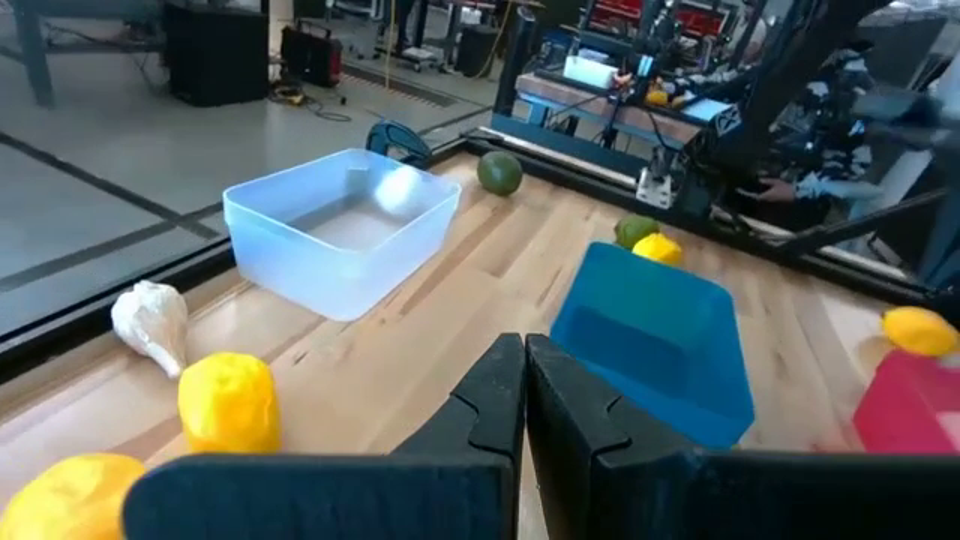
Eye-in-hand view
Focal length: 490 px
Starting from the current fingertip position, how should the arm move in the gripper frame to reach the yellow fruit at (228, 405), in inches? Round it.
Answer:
5 left, 3 down and 4 forward
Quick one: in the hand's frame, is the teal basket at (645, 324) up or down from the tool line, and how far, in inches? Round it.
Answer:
6 down
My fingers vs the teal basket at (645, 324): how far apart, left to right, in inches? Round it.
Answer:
5 right
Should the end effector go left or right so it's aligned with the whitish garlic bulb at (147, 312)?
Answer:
left
